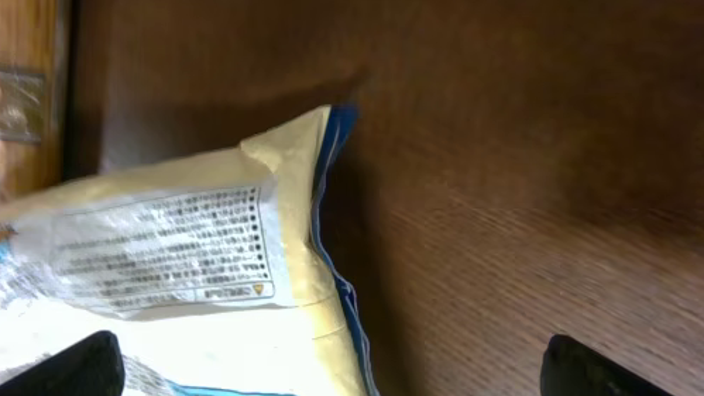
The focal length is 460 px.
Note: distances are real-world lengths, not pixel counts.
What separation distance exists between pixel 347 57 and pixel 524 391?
0.117 meters

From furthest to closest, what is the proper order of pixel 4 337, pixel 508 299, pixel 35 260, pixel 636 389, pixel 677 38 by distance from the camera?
pixel 4 337, pixel 35 260, pixel 508 299, pixel 677 38, pixel 636 389

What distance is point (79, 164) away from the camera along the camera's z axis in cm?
22.1

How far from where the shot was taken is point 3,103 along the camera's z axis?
19.4 centimetres

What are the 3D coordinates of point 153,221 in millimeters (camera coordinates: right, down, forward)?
(-65, 8, 146)

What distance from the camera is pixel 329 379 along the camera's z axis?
0.132 metres

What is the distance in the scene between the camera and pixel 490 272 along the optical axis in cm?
13.9

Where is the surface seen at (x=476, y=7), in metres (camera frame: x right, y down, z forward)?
(0.035, -0.054, 0.131)

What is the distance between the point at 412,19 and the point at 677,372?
0.120 m

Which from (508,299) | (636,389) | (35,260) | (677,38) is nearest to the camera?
(636,389)

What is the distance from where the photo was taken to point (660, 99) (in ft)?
0.376

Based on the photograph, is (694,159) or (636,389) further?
(694,159)

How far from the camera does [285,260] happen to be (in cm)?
12.8

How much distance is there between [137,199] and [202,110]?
0.050 meters

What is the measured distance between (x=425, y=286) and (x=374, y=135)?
5.1cm

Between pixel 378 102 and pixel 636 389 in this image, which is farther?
pixel 378 102

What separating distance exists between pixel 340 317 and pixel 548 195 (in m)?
0.067

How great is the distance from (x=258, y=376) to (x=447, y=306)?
62 mm

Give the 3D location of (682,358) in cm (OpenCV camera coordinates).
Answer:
(8.3, 4.1, 11.9)

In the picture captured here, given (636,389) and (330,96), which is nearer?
(636,389)

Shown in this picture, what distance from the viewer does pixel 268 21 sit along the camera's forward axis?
0.531ft

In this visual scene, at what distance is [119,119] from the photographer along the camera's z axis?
0.204 metres

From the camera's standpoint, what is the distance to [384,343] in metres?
0.156
